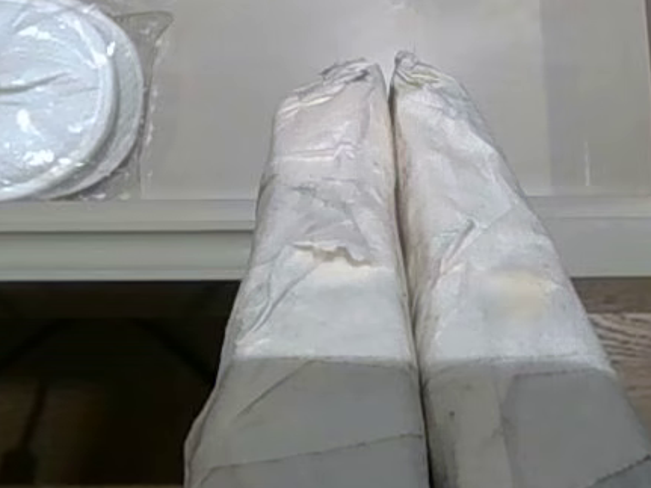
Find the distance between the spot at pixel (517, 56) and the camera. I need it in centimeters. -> 51.5 cm
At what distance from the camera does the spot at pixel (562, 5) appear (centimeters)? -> 51.8 cm
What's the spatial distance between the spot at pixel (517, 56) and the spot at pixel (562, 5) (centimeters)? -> 3.8 cm
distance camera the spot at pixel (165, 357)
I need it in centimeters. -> 88.0 cm
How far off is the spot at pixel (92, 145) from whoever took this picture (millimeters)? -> 478 mm
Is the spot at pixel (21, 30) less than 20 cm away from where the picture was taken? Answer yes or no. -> no
